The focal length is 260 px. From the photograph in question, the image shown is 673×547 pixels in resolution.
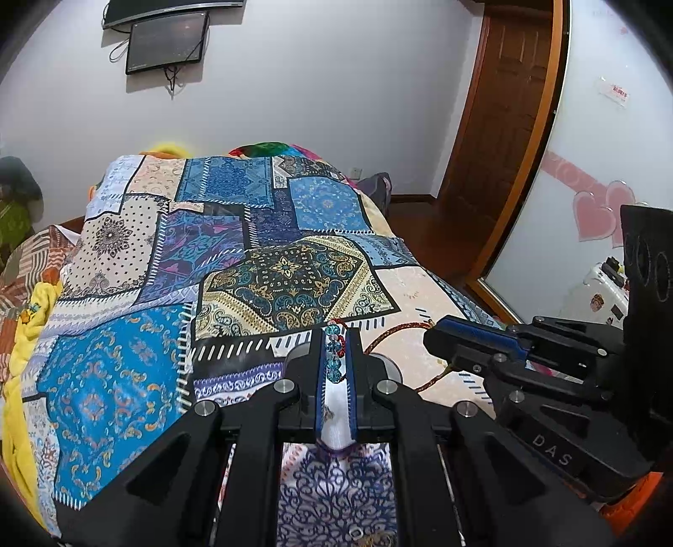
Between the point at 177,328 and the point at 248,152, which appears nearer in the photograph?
the point at 177,328

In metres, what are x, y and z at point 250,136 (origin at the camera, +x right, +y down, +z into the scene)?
(-0.473, -0.742, 1.228)

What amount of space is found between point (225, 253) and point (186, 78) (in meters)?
1.19

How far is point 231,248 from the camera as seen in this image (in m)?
0.37

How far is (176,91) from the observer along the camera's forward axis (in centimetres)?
85.6

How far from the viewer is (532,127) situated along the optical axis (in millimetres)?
1123

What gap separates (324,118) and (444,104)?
1030 millimetres

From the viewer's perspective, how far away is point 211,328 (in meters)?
0.23

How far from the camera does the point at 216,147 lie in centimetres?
117.6

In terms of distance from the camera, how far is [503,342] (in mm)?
111

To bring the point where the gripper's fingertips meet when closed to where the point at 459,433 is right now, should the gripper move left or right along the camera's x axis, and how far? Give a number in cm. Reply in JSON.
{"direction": "right", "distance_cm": 3.4}

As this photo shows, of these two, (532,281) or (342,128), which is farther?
(342,128)

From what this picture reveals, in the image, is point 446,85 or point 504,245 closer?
point 504,245

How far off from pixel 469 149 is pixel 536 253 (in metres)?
1.16

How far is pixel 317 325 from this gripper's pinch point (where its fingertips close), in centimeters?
14.6

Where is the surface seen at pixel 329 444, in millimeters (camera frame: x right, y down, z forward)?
(-5, 117, 146)

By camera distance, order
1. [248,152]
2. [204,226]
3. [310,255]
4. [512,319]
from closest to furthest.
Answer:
[310,255]
[204,226]
[248,152]
[512,319]

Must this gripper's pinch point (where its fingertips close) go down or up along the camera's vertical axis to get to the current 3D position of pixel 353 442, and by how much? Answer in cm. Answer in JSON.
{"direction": "down", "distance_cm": 8.5}

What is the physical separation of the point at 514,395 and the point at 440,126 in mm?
2197

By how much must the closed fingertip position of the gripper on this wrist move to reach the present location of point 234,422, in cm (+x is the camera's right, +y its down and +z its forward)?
(-3.0, 1.0, -6.7)

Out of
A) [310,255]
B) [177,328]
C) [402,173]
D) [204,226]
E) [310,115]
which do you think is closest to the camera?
[177,328]

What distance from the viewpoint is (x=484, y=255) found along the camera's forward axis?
45.48 inches

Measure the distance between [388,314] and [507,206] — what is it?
3.432 feet

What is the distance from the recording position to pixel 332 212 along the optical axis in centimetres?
65.7

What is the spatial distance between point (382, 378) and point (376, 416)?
0.060ft

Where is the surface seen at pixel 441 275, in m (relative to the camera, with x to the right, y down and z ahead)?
(0.620, 0.024, 1.452)

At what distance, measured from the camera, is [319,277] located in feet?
1.04
